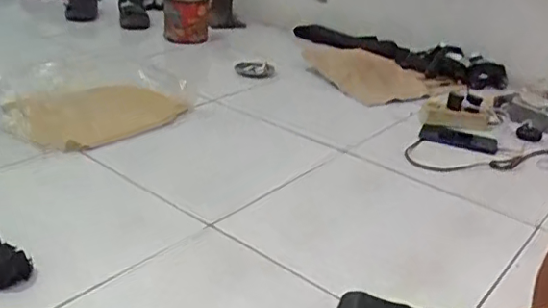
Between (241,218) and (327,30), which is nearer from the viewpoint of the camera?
(241,218)

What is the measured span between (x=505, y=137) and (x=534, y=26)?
63.2 centimetres

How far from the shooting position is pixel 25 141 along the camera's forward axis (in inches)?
43.74

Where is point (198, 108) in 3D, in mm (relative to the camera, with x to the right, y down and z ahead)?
(-175, -106, 1272)

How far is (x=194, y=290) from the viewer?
77.0 centimetres

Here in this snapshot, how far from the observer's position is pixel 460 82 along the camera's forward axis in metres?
1.600

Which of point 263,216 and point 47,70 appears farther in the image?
point 47,70

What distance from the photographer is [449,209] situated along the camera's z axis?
1.022 metres

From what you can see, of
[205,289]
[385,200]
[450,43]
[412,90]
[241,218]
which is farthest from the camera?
[450,43]

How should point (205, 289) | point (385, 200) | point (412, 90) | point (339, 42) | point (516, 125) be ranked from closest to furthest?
point (205, 289), point (385, 200), point (516, 125), point (412, 90), point (339, 42)

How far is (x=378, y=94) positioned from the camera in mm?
1493

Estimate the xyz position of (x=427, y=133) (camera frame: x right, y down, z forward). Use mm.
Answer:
(349, -47, 1253)

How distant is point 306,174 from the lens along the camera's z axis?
1.047 metres

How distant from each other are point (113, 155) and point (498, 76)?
3.834 ft

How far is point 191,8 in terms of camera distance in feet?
6.146

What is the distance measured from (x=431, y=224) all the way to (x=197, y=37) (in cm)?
108.7

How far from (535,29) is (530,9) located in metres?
0.068

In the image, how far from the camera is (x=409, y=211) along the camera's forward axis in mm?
1017

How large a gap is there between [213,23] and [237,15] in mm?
222

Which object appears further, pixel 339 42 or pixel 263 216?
pixel 339 42

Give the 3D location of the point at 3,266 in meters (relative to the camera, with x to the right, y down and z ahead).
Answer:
(-0.351, 0.145, 0.713)

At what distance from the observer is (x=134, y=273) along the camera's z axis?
760 millimetres

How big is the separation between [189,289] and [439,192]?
53.2 centimetres
